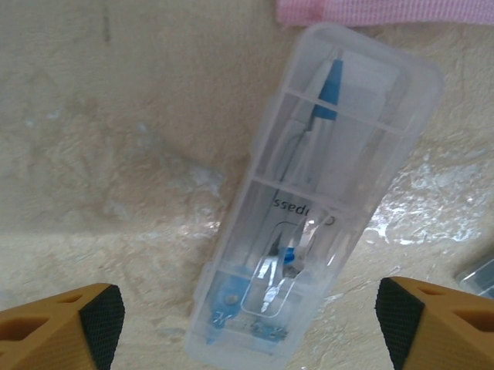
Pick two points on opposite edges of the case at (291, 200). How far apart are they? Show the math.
True size ≈ 4.9 cm
Edges: (243, 179), (362, 232)
Size in the image = sqrt((362 - 243)^2 + (232 - 179)^2) = 130 px
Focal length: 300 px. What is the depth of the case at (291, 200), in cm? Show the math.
Distance = focal length * true size / size in the image = 300 * 4.9 / 130 = 11.3 cm
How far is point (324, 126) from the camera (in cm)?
10.0
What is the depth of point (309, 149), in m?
0.102
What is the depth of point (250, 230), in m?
0.114
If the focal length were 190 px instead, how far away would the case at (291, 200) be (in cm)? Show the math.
Distance = focal length * true size / size in the image = 190 * 4.9 / 130 = 7.2 cm
